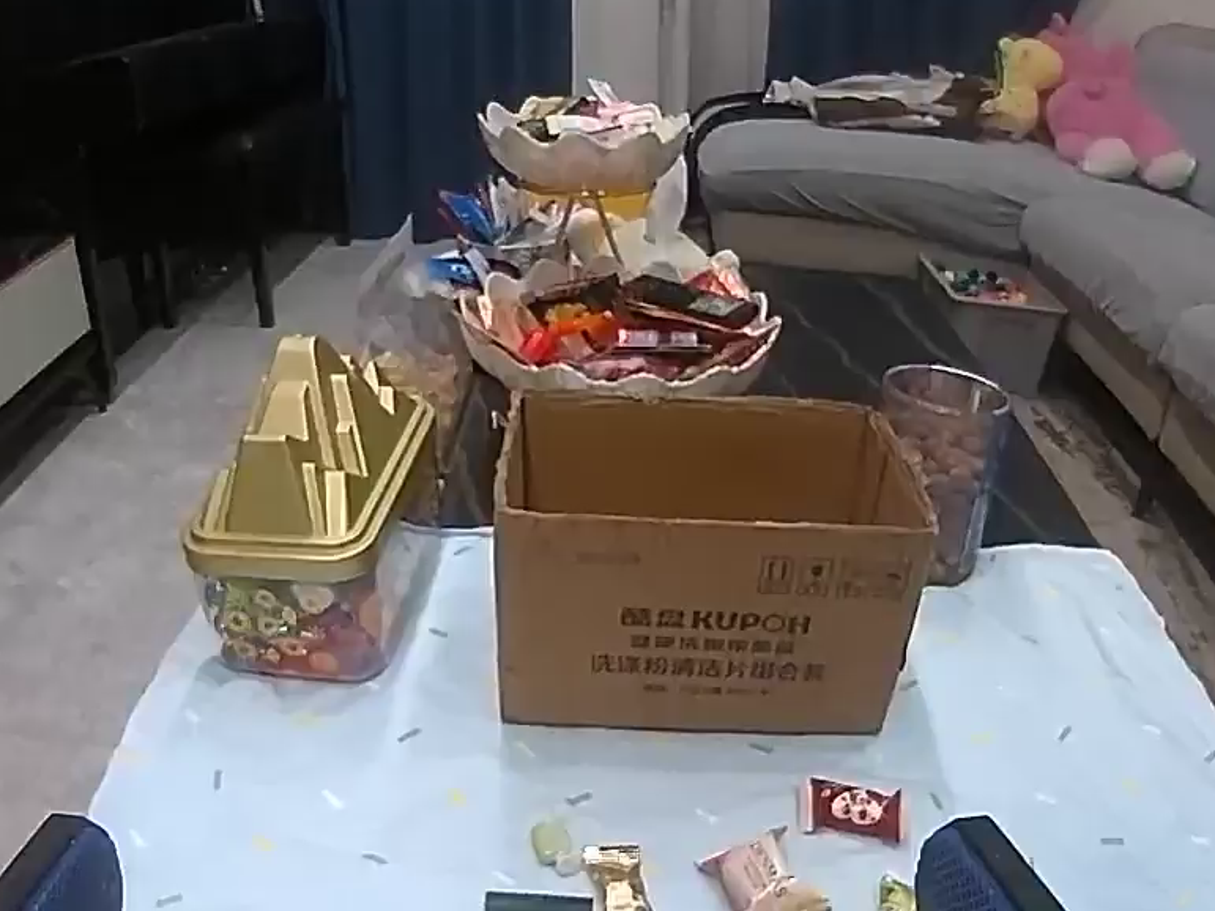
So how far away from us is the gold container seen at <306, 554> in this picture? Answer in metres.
0.555 metres
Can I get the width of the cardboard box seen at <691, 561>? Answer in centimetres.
22.9 centimetres
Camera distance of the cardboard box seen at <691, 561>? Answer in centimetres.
49.1 centimetres
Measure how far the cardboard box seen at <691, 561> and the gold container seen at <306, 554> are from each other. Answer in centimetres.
22.1 centimetres
